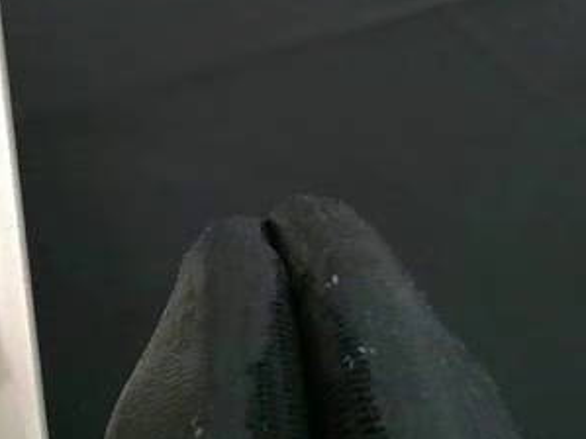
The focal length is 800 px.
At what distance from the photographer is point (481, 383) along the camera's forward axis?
70 millimetres

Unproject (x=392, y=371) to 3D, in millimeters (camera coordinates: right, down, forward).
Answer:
(8, 12, 67)

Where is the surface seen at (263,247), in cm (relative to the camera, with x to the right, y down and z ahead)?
(-0.3, 0.3, 8.4)

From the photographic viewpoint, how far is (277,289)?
7.8 centimetres

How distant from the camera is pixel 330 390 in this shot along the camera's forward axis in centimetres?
6.8

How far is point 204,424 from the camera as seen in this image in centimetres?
6.4

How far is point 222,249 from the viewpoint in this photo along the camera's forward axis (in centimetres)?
8.3

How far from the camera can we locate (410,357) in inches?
2.69

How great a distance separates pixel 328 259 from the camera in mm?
79

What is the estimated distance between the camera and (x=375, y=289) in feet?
0.247

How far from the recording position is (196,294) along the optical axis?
0.077 meters

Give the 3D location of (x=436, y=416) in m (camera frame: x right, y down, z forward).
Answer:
(0.011, 0.015, 0.064)
